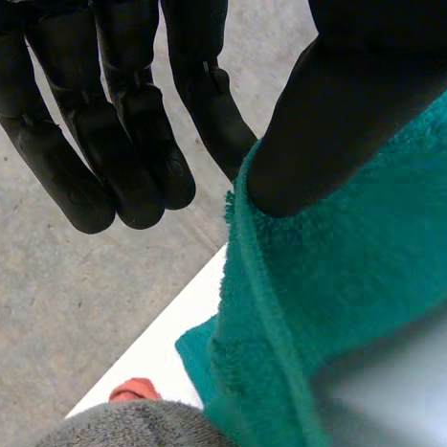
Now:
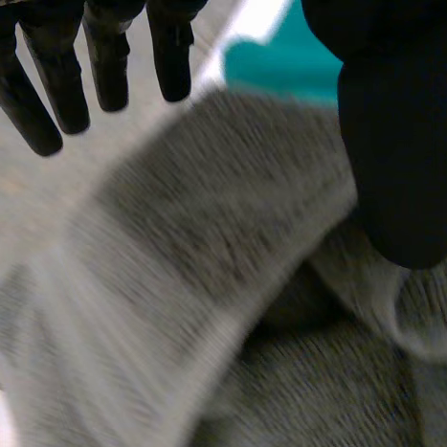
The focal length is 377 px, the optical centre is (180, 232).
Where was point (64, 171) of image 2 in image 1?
[55, 335]
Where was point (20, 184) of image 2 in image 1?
[12, 339]
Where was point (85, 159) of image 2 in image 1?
[78, 327]
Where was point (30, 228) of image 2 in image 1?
[7, 382]
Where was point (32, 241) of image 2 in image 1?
[5, 395]
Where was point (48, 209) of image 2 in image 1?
[30, 367]
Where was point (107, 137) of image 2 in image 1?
[104, 311]
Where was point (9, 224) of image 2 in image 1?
out of view
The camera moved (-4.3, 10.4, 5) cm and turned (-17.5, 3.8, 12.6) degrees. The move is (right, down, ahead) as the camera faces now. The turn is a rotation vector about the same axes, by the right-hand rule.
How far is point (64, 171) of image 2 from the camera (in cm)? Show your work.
Match in image 1: (55, 335)
Lens distortion: small
With the camera's turn undone = (55, 335) rotated by (17.5, -3.8, -12.6) degrees = (46, 246)
Disparity in y = 246 - 171 = 75 px
Pixels from centre = 246 - 232 = 14 px
Depth = (focal length * move down - pixels from centre * move ahead) / disparity = (377 * 10.4 - 14 * 5) / 75 = (3920.8 - 70) / 75 = 3850.8 / 75 = 51.3 cm
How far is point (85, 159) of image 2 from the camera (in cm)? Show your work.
Match in image 1: (78, 327)
Lens distortion: small
With the camera's turn undone = (78, 327) rotated by (17.5, -3.8, -12.6) degrees = (65, 234)
Disparity in y = 234 - 159 = 75 px
Pixels from centre = 234 - 232 = 2 px
Depth = (focal length * move down - pixels from centre * move ahead) / disparity = (377 * 10.4 - 2 * 5) / 75 = (3920.8 - 10) / 75 = 3910.8 / 75 = 52.1 cm
